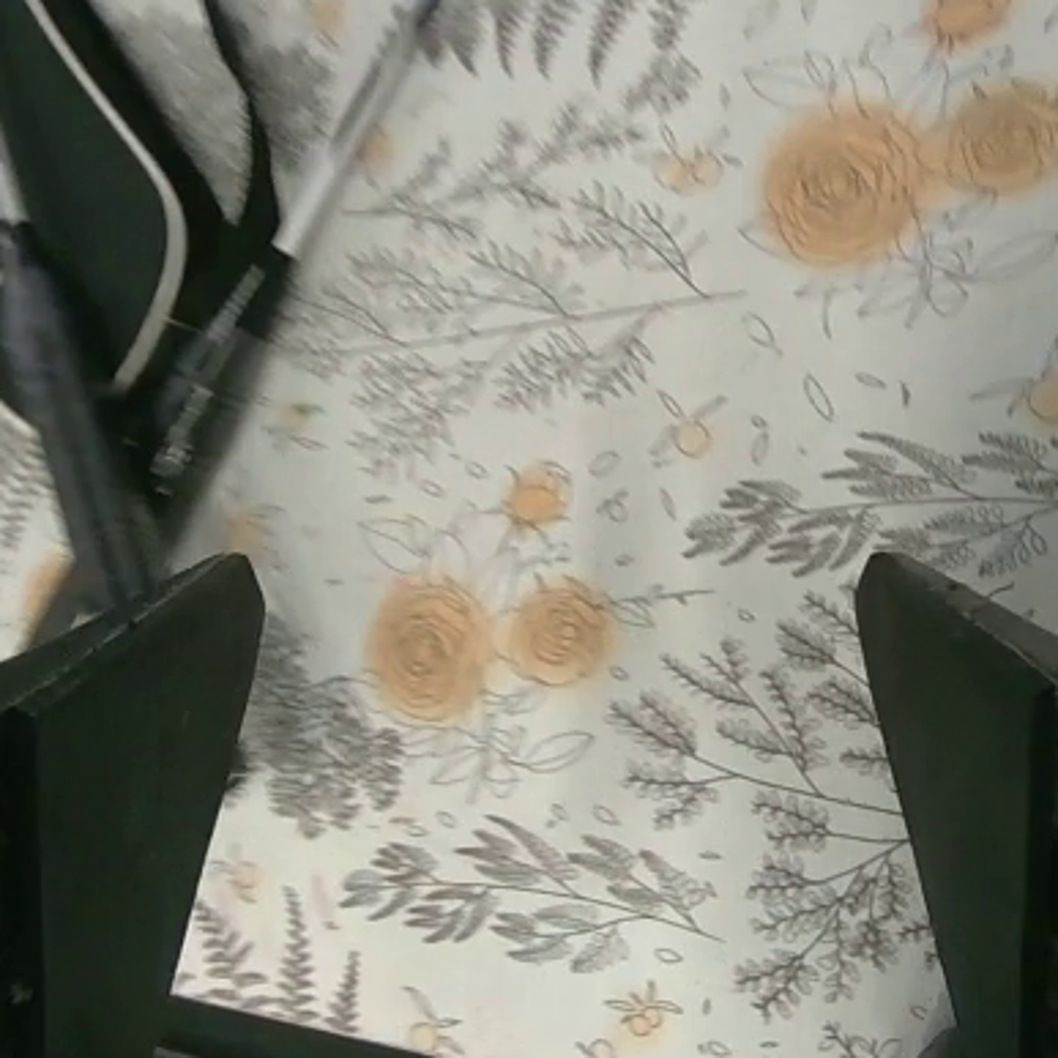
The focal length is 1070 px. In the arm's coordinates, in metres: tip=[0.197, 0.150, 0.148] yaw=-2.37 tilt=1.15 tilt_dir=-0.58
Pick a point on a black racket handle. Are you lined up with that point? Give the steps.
Black racket handle: pixel (110, 534)
Spot straight below the gripper: (797, 633)
Offset right in the image ~ -0.186 m
Offset up in the image ~ 0.032 m
Image right, in the arm's axes = (cos(yaw), sin(yaw)) = (cos(-2.37), sin(-2.37)) = (-0.717, -0.697)
Image up, in the arm's axes = (-sin(yaw), cos(yaw)) = (0.697, -0.717)
Move = offset right * image right + offset up * image up = -0.186 * (-0.717, -0.697) + 0.032 * (0.697, -0.717) = (0.156, 0.107) m
Goal = tip + move = (0.197, 0.150) + (0.156, 0.107) = (0.353, 0.257) m
Length of the move = sqrt(0.156**2 + 0.107**2) = 0.189 m
Lined up (within 0.02 m)? 0.189 >= 0.02, so no
